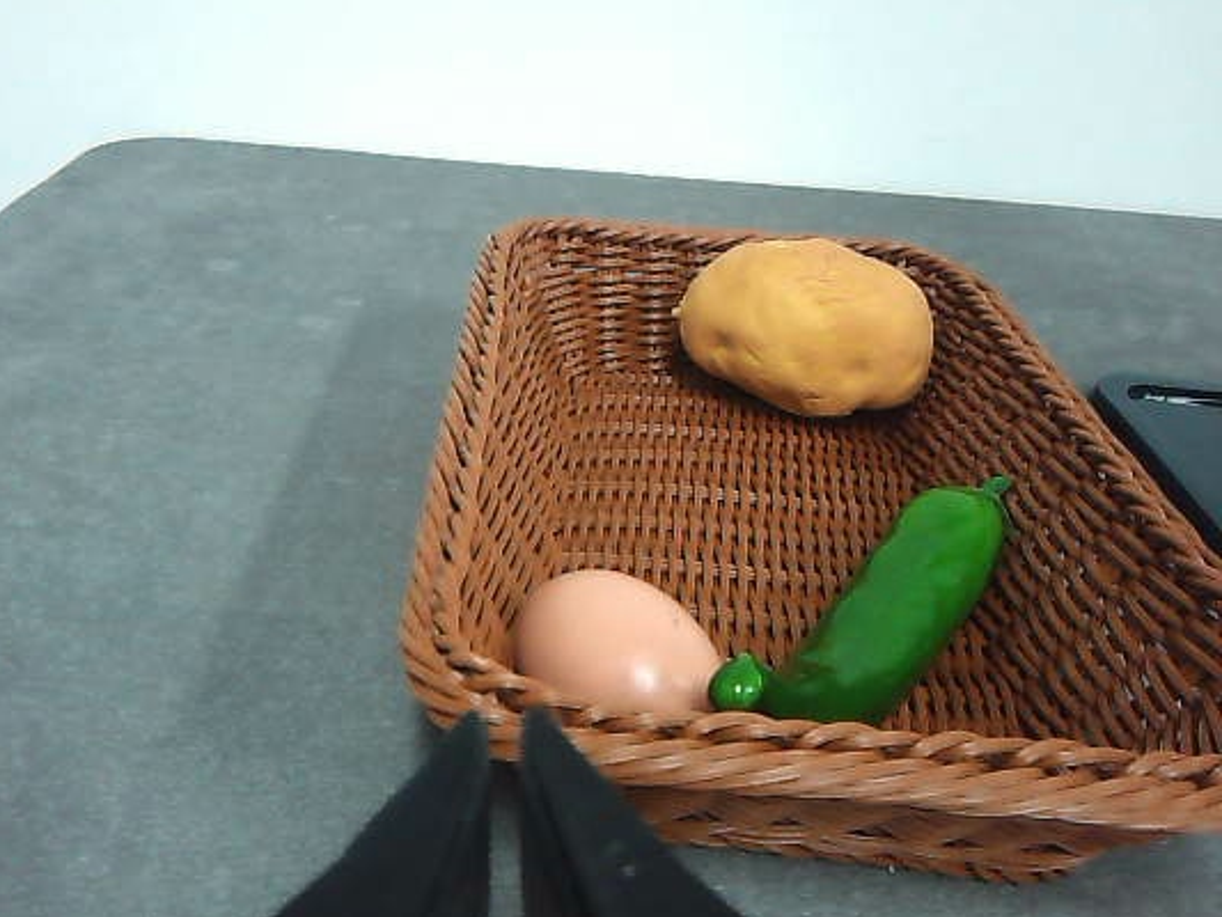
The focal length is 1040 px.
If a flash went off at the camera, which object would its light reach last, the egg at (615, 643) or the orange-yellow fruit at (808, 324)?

the orange-yellow fruit

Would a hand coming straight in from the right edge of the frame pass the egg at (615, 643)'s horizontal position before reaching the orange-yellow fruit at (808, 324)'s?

no

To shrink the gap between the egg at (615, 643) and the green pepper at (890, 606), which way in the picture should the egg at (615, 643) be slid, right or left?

right

